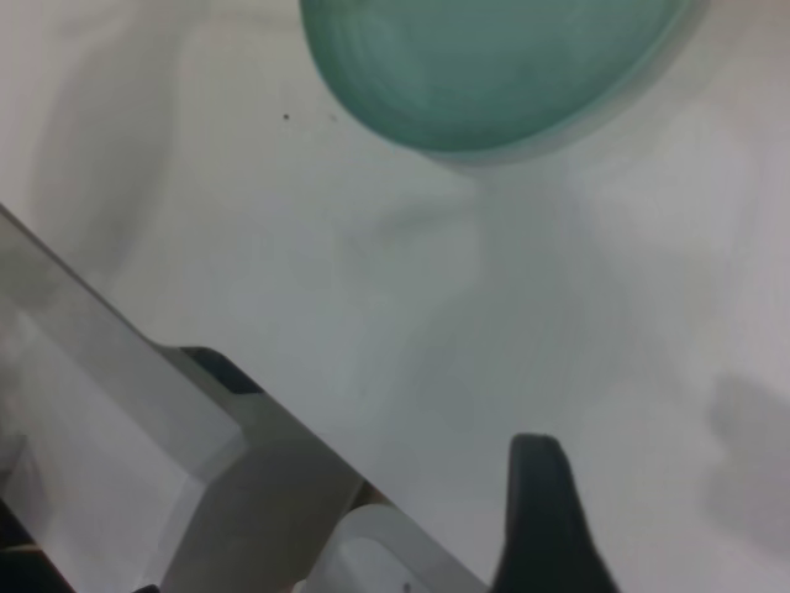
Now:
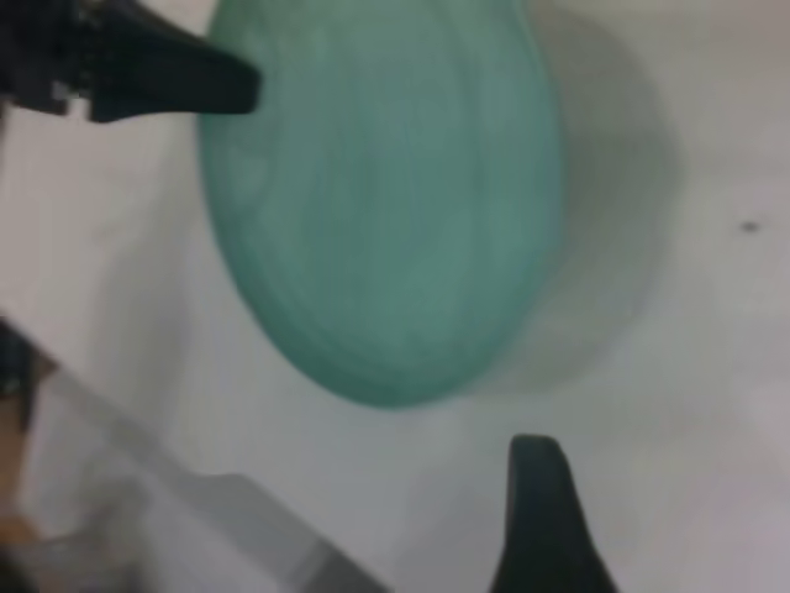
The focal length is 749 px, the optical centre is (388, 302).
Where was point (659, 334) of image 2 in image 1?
[788, 250]
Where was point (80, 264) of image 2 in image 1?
[42, 85]
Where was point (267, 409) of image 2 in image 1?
[268, 281]
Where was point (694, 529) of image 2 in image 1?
[788, 470]
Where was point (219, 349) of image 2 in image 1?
[214, 205]
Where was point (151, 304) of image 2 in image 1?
[130, 143]
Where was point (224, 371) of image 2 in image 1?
[218, 231]
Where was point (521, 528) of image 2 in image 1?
on the gripper
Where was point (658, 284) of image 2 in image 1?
out of view
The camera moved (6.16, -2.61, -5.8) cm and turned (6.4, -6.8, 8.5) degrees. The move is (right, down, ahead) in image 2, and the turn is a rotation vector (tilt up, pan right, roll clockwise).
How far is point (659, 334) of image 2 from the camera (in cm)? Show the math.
Match in image 1: (788, 250)
Lens distortion: small
Without the rotation = (788, 250) rotated by (-6.4, 6.8, -8.5) degrees = (900, 263)
Parallax in x = 900 - 659 = 241 px
Pixels from centre = 900 - 388 = 512 px
Depth = (focal length * move right - pixels from centre * move ahead) / parallax = (749 * 6.16 - 512 * (-5.8)) / 241 = (4613.84 - (-2969.6)) / 241 = 7583.44 / 241 = 31.5 cm
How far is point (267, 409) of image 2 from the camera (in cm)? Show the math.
Match in image 1: (268, 281)
Lens distortion: small
Without the rotation = (268, 281) rotated by (-6.4, 6.8, -8.5) degrees = (362, 376)
Parallax in x = 362 - 267 = 95 px
Pixels from centre = 362 - 388 = -26 px
Depth = (focal length * move right - pixels from centre * move ahead) / parallax = (749 * 6.16 - (-26) * (-5.8)) / 95 = (4613.84 - 150.8) / 95 = 4463.04 / 95 = 47.0 cm
